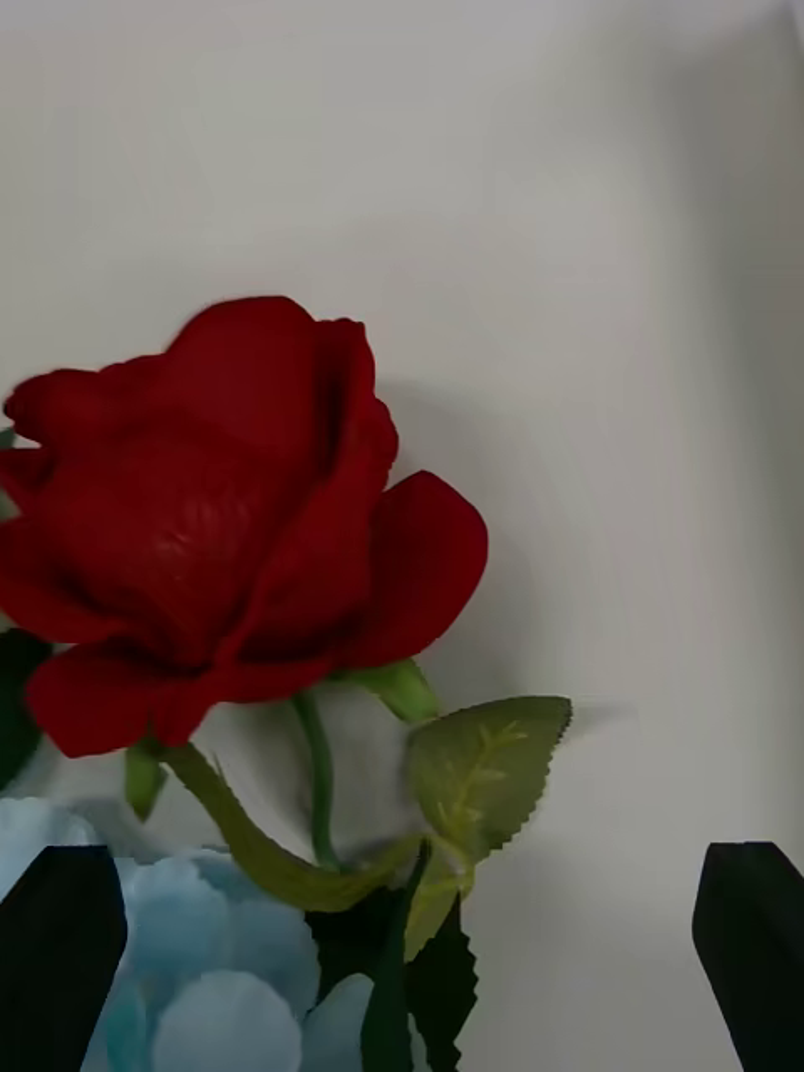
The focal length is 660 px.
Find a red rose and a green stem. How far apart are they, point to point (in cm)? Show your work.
Red rose: at (242, 508), depth ≈ 10.1 cm
Green stem: at (319, 749), depth ≈ 16.3 cm
Difference in the image plane ≈ 5.7 cm
Depth difference = 16.3 − 10.1 = 6.2 cm
Straight-line distance = √(difference in the image plane² + depth difference²) = √(5.7² + 6.2²) = 8.4 cm
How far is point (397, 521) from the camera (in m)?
0.14
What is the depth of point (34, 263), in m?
0.17
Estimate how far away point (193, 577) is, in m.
0.10
